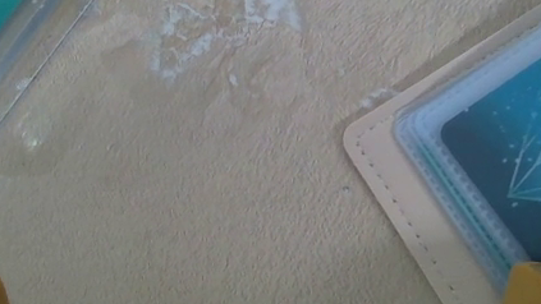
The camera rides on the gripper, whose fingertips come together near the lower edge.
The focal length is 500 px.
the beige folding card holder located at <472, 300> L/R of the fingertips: Right.
